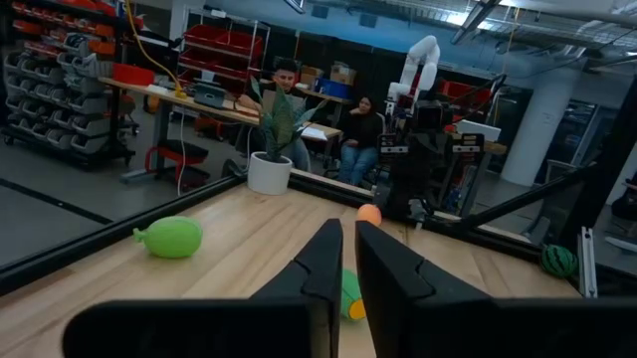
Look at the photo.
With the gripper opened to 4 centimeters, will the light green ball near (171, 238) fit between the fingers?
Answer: no
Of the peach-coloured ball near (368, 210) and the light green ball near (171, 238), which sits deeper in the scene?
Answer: peach-coloured ball
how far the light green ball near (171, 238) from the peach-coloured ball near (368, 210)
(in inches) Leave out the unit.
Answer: 15.0
